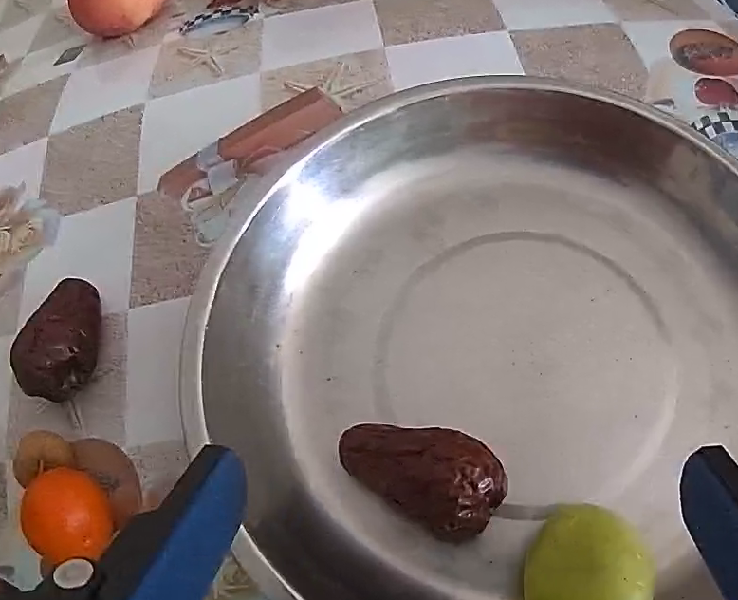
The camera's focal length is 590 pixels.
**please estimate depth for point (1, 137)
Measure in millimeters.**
The camera is 307 millimeters from point (1, 137).

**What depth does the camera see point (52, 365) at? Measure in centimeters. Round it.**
Approximately 20 centimeters.

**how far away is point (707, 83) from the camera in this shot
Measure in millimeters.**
Roughly 252 millimeters from the viewpoint.

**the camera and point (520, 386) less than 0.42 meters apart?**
yes

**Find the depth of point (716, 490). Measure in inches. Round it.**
It's about 3 inches away.

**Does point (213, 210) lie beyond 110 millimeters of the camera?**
yes

